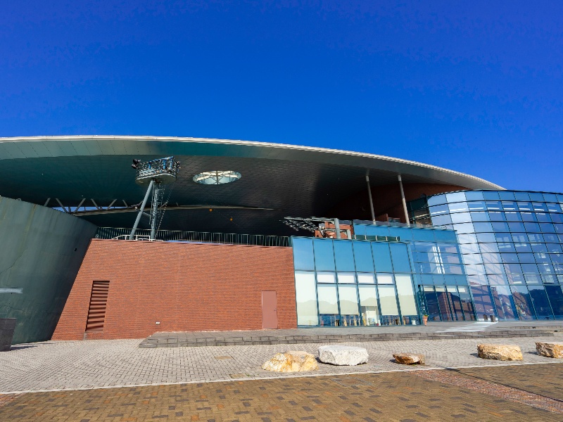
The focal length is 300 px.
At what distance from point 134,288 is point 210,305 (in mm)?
4714

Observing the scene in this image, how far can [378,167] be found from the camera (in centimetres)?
3045

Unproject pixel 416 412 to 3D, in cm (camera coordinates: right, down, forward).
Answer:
(229, 342, 501)

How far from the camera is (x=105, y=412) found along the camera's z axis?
4949 mm

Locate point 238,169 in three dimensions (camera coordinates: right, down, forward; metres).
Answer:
(-4.31, -4.10, 29.42)

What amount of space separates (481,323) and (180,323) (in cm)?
2533

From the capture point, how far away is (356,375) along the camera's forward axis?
7859 millimetres

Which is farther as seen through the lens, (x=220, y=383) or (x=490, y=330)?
(x=490, y=330)

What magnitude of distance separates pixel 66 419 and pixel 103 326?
1457cm

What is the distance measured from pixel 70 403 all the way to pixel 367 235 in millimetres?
23911

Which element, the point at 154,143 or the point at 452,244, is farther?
the point at 452,244

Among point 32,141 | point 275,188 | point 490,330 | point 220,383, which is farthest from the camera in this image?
point 275,188

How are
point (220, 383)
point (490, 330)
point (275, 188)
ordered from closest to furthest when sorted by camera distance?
point (220, 383) < point (490, 330) < point (275, 188)

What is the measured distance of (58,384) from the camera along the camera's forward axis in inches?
273

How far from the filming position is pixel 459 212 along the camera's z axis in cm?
3241

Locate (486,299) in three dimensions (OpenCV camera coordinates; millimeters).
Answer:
(20070, 8710, 28891)

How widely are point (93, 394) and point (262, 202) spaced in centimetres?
3297

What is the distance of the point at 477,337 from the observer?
16266 mm

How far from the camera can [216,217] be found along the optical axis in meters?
44.3

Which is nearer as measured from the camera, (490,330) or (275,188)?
(490,330)

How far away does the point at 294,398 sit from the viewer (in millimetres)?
5789

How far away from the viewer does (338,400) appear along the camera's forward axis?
18.6 feet

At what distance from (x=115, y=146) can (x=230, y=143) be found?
358 inches
